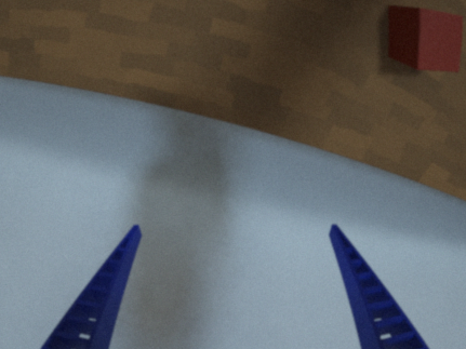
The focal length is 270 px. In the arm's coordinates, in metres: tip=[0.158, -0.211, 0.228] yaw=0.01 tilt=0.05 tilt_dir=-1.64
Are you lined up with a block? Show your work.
Block: pixel (425, 38)
Going straight down, the gripper lands at: (235, 116)
Offset right in the image ≈ 0.134 m
Offset up in the image ≈ 0.087 m
Image right, in the arm's axes = (cos(yaw), sin(yaw)) = (cos(0.01), sin(0.01)) = (1.000, 0.010)
Image up, in the arm's axes = (-sin(yaw), cos(yaw)) = (-0.010, 1.000)
Move = offset right · image right + offset up · image up = 0.134 · (1.000, 0.010) + 0.087 · (-0.010, 1.000) = (0.133, 0.088) m
New position = tip + move = (0.158, -0.211) + (0.133, 0.088) = (0.291, -0.123) m
Distance to move = √(0.133² + 0.088²) = 0.159 m
Lined up (within 0.02 m)? 0.159 ≥ 0.02, so no
